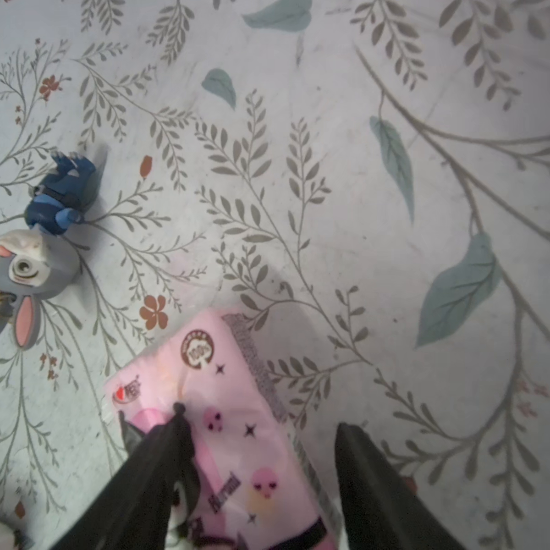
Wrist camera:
Which way across the photo must the rabbit keychain seen at (29, 257) be dragged so that it reaches the pink pack seen at (228, 376)? Answer right or left. Return JSON. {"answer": "right"}
For the gripper to back away from the rabbit keychain seen at (29, 257), is the correct image-space direction up or down? Return JSON. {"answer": "down"}
In the frame, which way do you look from the rabbit keychain seen at (29, 257) to find the pink pack seen at (228, 376): down or up? Return JSON. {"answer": "down"}
